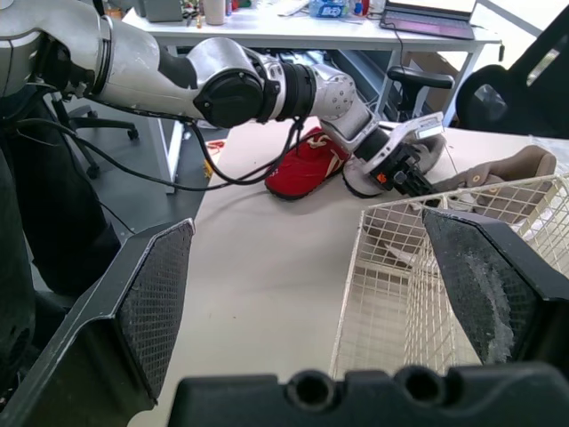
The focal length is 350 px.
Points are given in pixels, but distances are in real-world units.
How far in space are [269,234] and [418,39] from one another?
3.600 feet

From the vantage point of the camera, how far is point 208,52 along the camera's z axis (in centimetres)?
32.6

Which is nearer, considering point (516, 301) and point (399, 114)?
point (516, 301)

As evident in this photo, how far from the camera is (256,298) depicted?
14.92 inches

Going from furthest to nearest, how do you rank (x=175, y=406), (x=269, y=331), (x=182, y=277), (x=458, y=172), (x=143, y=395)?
1. (x=458, y=172)
2. (x=269, y=331)
3. (x=182, y=277)
4. (x=143, y=395)
5. (x=175, y=406)

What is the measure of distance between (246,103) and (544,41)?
41.17 inches

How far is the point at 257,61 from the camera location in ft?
1.14

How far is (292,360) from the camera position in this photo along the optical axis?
331 mm

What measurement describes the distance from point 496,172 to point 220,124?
35.1cm

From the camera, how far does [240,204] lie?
48.5 centimetres

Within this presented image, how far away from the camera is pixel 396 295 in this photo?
1.267ft

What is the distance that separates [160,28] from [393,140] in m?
0.96

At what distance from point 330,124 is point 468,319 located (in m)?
0.39

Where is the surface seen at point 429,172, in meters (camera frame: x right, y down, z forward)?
(0.234, -0.068, 0.561)

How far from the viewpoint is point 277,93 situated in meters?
0.36

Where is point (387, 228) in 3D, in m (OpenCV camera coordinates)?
(0.106, 0.014, 0.364)

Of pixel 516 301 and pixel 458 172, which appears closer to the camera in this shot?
pixel 516 301

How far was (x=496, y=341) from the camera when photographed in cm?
6.9

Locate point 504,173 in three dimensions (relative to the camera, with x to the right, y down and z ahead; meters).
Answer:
(0.282, -0.053, 0.443)

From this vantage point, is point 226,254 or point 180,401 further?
point 226,254

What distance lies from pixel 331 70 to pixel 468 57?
112.4 cm

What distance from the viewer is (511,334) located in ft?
0.21

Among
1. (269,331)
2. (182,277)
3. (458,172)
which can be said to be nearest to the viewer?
(182,277)
